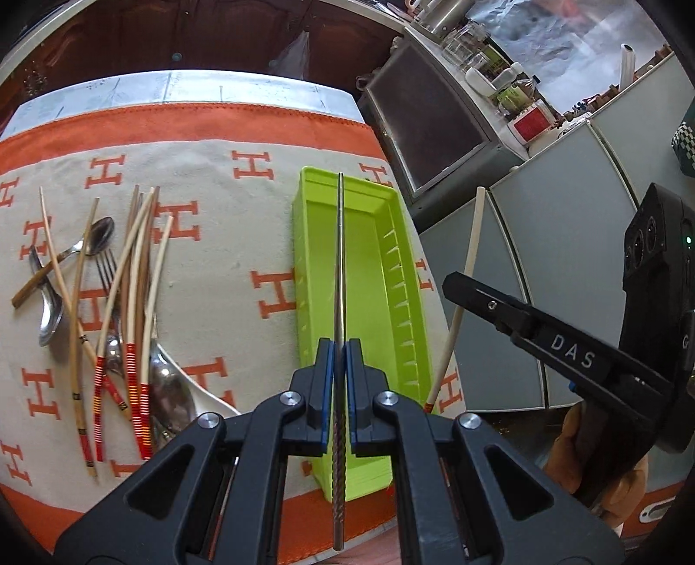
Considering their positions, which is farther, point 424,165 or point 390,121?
point 390,121

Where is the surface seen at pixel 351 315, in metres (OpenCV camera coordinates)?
(0.011, 0.043, 0.265)

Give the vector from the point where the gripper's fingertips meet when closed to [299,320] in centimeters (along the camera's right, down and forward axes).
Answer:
(-3.6, 0.7, 9.9)

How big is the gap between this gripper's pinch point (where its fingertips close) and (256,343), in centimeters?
11.4

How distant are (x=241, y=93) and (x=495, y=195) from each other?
1.928 feet

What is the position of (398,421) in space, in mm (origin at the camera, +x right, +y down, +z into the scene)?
(17, 44, 69)

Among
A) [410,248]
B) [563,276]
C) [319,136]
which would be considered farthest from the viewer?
[563,276]

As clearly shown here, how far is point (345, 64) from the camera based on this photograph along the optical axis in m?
0.815

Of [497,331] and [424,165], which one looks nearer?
[497,331]

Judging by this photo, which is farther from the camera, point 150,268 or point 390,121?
point 390,121

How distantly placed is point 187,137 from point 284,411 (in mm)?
310

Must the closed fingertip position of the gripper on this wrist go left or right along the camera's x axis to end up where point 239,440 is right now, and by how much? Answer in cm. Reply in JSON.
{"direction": "left", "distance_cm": 2.9}

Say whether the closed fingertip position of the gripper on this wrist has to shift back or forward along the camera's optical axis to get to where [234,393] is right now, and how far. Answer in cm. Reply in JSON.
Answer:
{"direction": "forward", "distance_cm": 6.1}

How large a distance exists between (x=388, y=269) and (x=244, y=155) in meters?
0.212

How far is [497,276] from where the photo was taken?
56.2 cm

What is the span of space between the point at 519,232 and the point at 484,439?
604mm

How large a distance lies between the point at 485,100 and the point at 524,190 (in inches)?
14.23

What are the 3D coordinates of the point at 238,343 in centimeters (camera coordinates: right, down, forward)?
(-8.6, 6.0, 20.9)

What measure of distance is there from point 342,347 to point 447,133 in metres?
0.735

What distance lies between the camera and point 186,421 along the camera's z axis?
0.530ft

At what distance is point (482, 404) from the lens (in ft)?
1.878

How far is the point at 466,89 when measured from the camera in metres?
0.539

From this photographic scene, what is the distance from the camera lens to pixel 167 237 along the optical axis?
203mm

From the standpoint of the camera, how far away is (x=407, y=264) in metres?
0.272

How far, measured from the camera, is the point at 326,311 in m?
0.253

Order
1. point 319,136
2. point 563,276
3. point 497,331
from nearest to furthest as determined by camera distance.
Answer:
point 319,136 → point 563,276 → point 497,331

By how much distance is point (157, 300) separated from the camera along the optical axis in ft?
0.615
